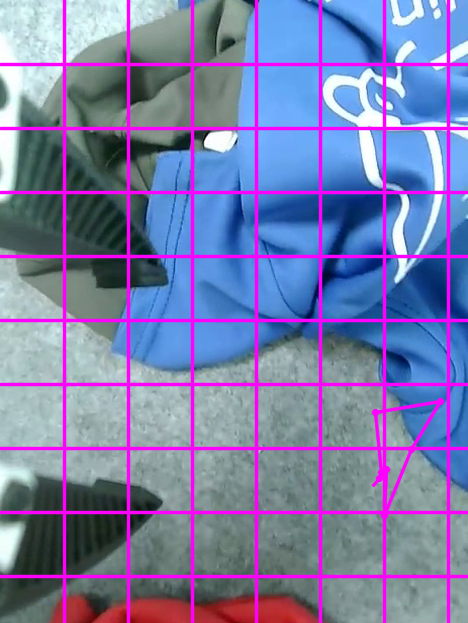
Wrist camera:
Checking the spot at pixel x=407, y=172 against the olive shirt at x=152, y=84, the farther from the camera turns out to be the olive shirt at x=152, y=84.
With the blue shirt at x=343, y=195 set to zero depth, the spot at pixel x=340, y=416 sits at 67 mm.
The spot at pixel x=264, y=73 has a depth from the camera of 166 mm.
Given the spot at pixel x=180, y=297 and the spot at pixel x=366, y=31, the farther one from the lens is the spot at pixel x=180, y=297.
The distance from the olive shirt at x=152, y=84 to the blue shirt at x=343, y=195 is 113 mm.
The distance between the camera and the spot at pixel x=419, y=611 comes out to 212 mm.
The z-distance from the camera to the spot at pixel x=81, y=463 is 235 mm.
